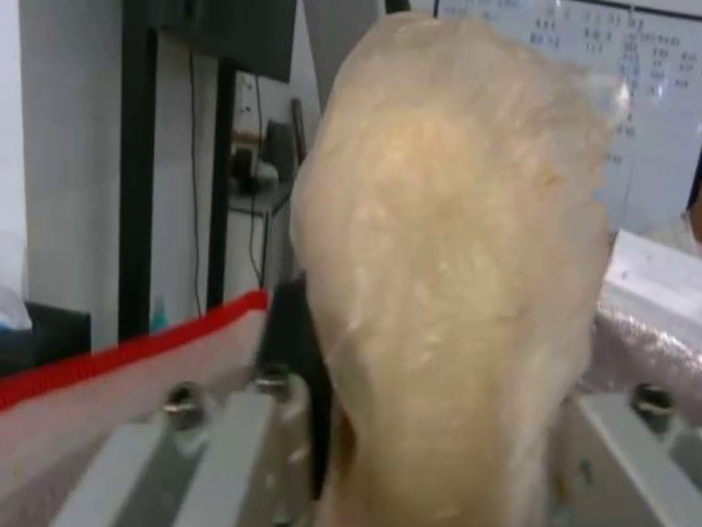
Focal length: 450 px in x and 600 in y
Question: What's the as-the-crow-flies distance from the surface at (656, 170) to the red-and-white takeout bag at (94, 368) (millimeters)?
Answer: Looks like 3129 mm.

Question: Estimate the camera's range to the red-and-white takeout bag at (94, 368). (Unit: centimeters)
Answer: 16.9 cm or so.

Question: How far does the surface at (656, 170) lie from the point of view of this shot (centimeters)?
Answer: Maybe 262.1 cm.

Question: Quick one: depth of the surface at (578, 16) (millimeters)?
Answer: That's 2465 mm.

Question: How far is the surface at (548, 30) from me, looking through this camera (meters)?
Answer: About 2.494 m.

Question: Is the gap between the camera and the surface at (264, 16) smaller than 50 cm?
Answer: no

